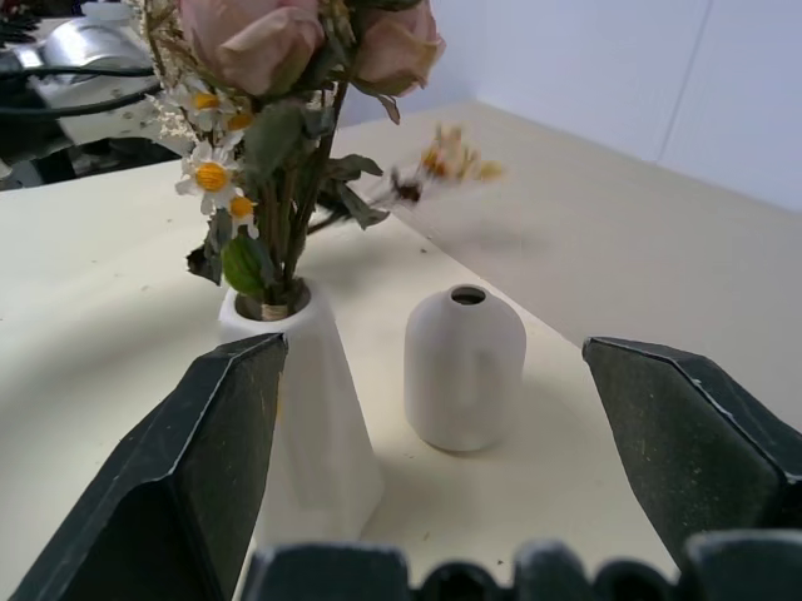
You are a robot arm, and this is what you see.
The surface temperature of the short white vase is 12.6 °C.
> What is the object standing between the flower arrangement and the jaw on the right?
It is a short white vase with a small round opening at the top.
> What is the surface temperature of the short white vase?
The short white vase has a surface temperature of 12.6 °C.
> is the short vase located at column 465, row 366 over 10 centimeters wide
No.
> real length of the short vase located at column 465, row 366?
10.1 centimeters.
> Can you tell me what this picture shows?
A robot gripper's dark jaws are open in front of two white vases on a pale table, one holding pink roses and daisy-like flowers and the other empty.
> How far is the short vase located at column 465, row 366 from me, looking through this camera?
26.4 centimeters.
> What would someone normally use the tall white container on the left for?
Holding and displaying flowers.
